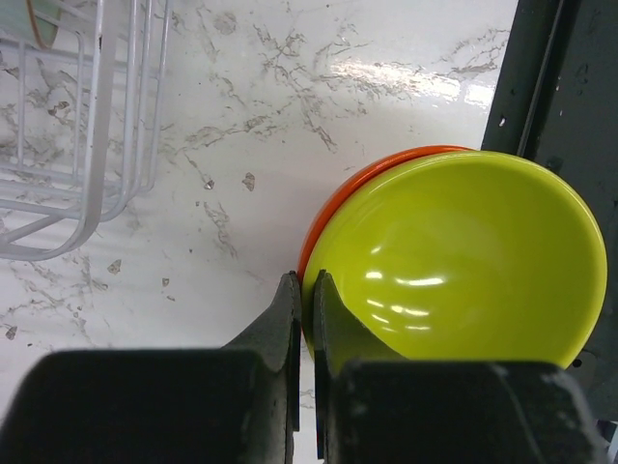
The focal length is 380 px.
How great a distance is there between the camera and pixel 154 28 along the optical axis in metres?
0.219

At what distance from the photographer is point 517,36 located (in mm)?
228

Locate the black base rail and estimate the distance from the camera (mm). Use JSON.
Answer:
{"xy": [550, 96], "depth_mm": 232}

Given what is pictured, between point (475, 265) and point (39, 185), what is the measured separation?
0.838ft

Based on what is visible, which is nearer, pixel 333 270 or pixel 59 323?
pixel 333 270

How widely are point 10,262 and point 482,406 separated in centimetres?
29.7

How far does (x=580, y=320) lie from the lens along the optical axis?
144mm

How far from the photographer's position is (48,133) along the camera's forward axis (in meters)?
0.228

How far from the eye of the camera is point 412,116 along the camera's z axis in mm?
233

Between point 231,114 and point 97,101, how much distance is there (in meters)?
0.119

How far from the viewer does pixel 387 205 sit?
0.159 m

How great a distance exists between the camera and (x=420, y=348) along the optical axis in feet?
0.560

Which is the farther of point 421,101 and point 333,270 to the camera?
point 421,101

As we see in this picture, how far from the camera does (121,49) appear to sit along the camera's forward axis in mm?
220

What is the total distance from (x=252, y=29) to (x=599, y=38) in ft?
0.681

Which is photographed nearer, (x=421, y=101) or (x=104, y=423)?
(x=104, y=423)

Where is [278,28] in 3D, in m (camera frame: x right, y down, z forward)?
(-0.021, -0.120, 0.221)

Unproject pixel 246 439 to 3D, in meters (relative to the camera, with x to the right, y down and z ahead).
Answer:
(-0.006, 0.019, 0.035)
